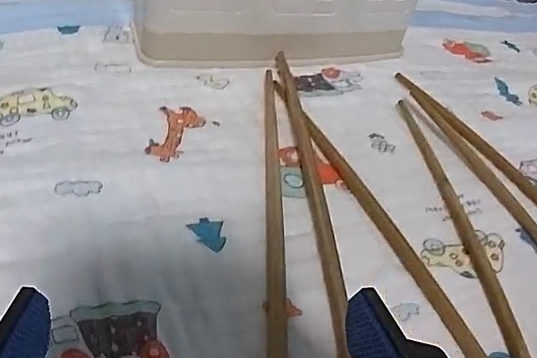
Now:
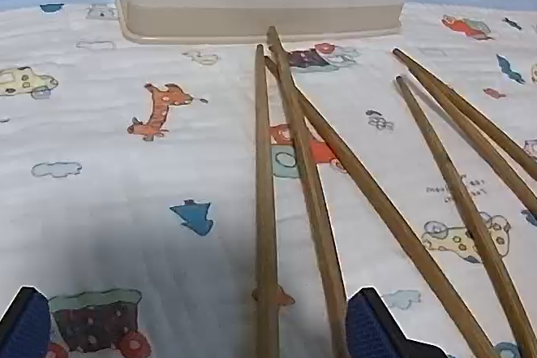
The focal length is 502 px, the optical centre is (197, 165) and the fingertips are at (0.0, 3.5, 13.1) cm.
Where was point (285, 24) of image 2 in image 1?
[292, 49]
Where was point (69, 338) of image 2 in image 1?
[93, 345]
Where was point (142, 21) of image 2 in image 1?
[156, 45]
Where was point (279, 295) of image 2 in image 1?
[287, 307]
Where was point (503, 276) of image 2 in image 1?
[496, 290]
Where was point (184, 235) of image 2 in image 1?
[199, 251]
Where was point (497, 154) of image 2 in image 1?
[493, 174]
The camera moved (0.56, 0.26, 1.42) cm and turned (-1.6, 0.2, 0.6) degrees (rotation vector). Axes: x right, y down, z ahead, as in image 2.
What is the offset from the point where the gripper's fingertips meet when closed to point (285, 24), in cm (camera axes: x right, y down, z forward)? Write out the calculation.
Match in image 1: (292, 49)
Lens distortion: small
Corrected for the turn = (292, 49) rotated by (1.6, -0.2, -0.6) degrees = (290, 33)
Shift in y = 33 - 24 = 9 px, too small to triangulate
Depth by eye ≈ 29.2 cm
Right of the camera ≈ 5.3 cm
Down from the camera ≈ -8.5 cm
Offset = (right, down, depth) - fingertips = (5.3, -8.5, 29.2) - (0.0, 3.5, 13.1) = (5.3, -12.0, 16.1) cm
Between the fingers? no
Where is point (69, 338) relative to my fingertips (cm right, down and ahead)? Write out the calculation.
Match in image 1: (93, 345)
Lens distortion: too large to triangulate
Depth by eye ≈ 16.1 cm
Right of the camera ≈ -4.4 cm
Down from the camera ≈ 5.9 cm
Offset = (right, down, depth) - fingertips = (-4.4, 5.9, 16.1) - (0.0, 3.5, 13.1) = (-4.4, 2.4, 3.0) cm
Between the fingers? no
